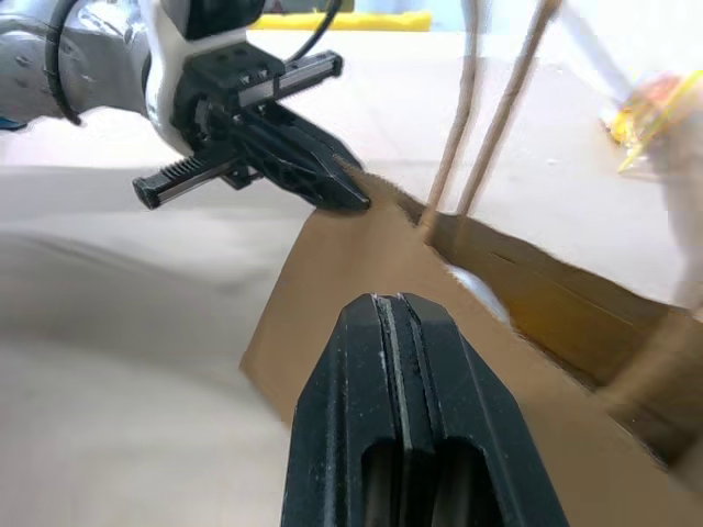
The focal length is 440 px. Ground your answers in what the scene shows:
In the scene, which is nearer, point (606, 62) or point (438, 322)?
point (438, 322)

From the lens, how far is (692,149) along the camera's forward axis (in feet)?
1.65

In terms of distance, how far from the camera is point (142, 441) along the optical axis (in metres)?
0.22

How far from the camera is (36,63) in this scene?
21.3 centimetres

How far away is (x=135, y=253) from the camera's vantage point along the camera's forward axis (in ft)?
0.99

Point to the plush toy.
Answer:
(473, 289)

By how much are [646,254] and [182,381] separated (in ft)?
1.24

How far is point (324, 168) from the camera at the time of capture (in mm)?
185

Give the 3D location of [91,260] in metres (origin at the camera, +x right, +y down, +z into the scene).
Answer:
(-0.174, -0.002, 0.294)

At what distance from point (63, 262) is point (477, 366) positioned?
308 millimetres

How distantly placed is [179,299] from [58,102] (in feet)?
0.42

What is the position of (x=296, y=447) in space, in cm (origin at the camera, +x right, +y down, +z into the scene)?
(-0.7, 2.6, 6.1)

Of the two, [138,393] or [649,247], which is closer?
[138,393]

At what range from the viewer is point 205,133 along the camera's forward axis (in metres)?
0.20

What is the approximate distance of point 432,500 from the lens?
0.200ft

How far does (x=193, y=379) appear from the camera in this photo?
0.787ft

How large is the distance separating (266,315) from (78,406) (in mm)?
109

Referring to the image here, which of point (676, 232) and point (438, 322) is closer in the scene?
point (438, 322)
